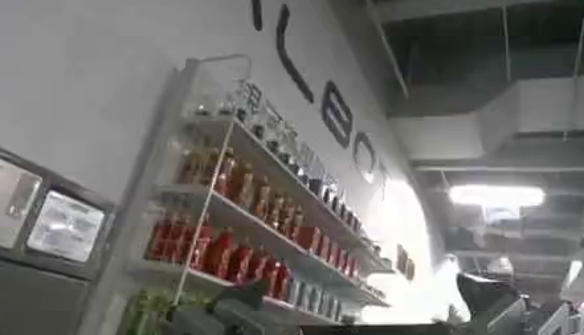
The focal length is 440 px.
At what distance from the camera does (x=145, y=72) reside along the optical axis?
2.079m

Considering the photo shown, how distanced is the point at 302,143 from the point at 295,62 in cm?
59.6

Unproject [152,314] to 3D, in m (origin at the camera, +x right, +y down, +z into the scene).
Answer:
(-0.533, 0.571, 1.751)

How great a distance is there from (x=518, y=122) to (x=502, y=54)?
35.25 inches

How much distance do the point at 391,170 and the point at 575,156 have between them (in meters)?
2.368

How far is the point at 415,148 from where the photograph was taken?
18.701ft

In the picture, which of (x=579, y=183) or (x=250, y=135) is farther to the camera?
(x=579, y=183)

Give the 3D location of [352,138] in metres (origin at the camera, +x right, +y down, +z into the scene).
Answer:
(0.601, -0.280, 4.243)

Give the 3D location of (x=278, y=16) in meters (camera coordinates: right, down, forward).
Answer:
(-0.081, -1.038, 3.090)

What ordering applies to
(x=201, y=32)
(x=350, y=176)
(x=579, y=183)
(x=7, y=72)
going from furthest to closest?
(x=579, y=183), (x=350, y=176), (x=201, y=32), (x=7, y=72)

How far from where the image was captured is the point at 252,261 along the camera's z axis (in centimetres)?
221.8

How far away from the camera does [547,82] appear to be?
4190 mm

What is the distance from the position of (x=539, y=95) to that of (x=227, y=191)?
3.853 m

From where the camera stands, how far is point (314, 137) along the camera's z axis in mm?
3537

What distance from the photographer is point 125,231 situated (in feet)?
6.222

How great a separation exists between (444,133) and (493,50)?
106.5 centimetres

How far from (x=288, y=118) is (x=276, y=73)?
328 millimetres

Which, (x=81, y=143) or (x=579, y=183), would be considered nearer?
(x=81, y=143)

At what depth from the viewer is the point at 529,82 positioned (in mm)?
4290

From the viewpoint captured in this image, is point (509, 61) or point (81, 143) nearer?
point (81, 143)

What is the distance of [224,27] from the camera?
8.458 feet

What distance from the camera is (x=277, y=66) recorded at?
3.063 m

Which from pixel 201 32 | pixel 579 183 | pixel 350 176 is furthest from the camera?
pixel 579 183
